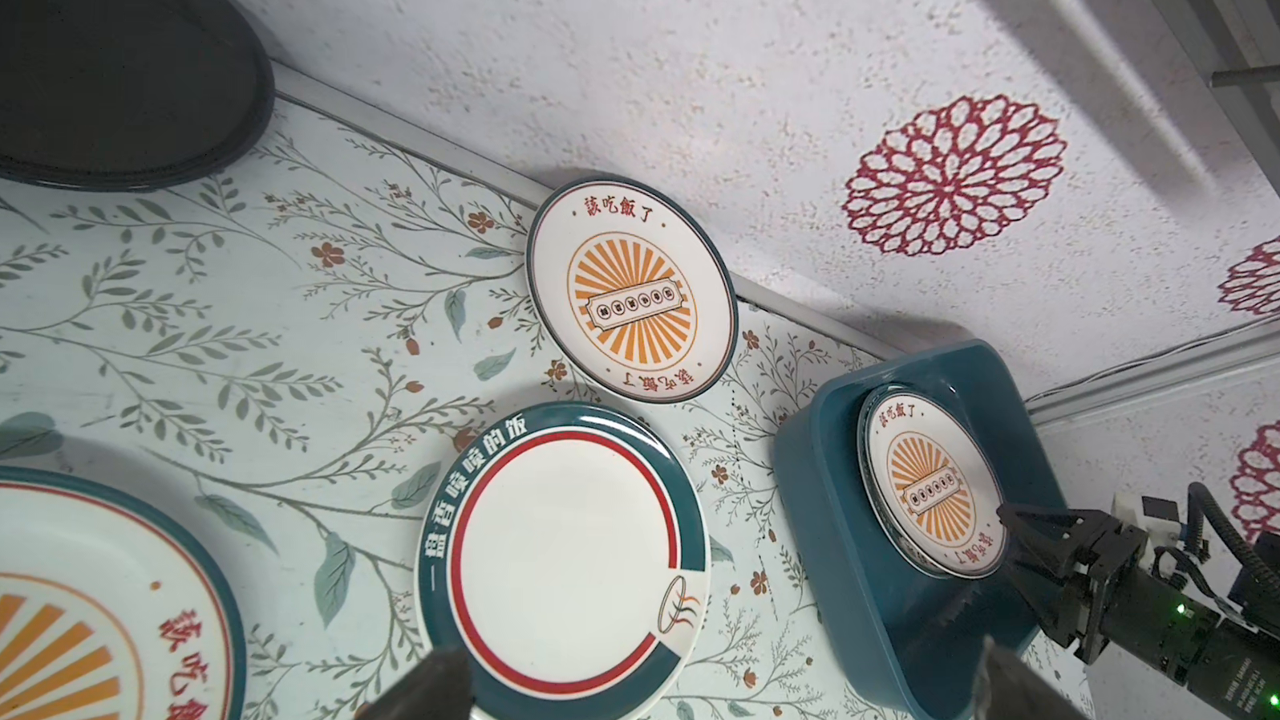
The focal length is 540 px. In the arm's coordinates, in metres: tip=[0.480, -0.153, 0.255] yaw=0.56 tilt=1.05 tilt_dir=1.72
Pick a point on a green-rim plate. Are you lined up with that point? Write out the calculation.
Green-rim plate: pixel (564, 570)
Spot straight below the gripper: (439, 666)
Error right in the picture ~ 0.060 m
Error up in the picture ~ 0.049 m
Picture right, in the arm's axes = (cos(yaw), sin(yaw)) = (cos(0.56), sin(0.56)) = (0.847, 0.531)
Picture up, in the arm's axes = (-sin(yaw), cos(yaw)) = (-0.531, 0.847)
Move = error right * picture right + error up * picture up = 0.060 * (0.847, 0.531) + 0.049 * (-0.531, 0.847) = (0.025, 0.073) m
Target = tip + move = (0.480, -0.153) + (0.025, 0.073) = (0.505, -0.080) m
Length of the move = sqrt(0.025**2 + 0.073**2) = 0.077 m
Lined up (within 0.02 m)? 0.077 >= 0.02, so no
